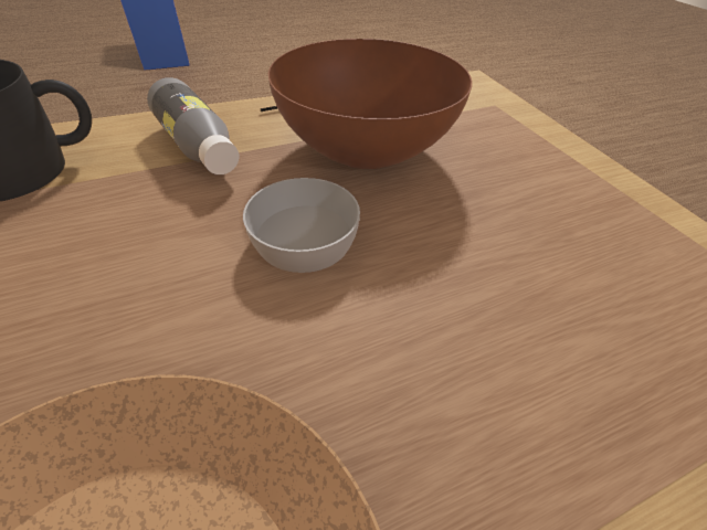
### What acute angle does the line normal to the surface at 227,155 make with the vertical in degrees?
90°

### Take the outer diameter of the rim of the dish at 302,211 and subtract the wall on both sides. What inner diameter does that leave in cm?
8.0 centimeters

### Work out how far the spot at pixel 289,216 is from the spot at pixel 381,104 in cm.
18.8 centimeters

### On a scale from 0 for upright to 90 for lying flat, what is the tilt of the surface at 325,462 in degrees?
50°

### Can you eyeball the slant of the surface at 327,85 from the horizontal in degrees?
56°

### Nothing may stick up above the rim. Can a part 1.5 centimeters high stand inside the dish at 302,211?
yes

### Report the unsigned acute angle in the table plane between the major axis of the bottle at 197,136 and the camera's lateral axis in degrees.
54°

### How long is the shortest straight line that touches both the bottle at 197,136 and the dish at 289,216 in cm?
6.1 centimeters

